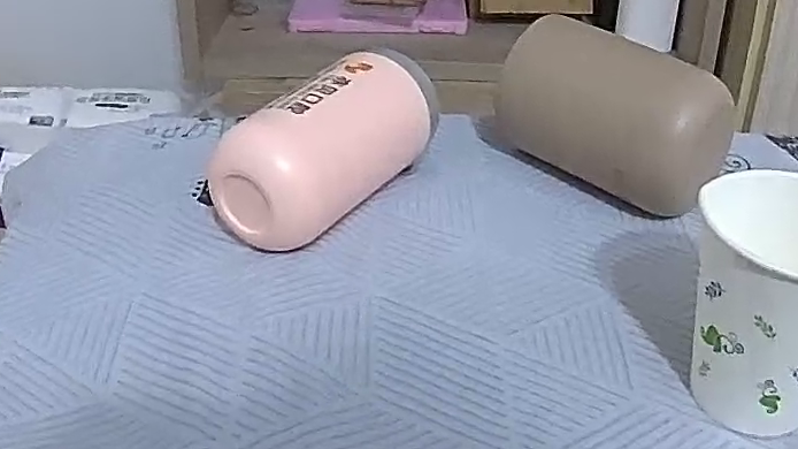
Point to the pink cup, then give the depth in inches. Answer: <322, 164>, 14.2 inches
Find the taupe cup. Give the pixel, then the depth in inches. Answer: <615, 112>, 15.1 inches
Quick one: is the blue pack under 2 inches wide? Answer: I can't answer that: there isn't a blue pack in the photo.
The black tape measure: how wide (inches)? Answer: This photo doesn't show any black tape measure.
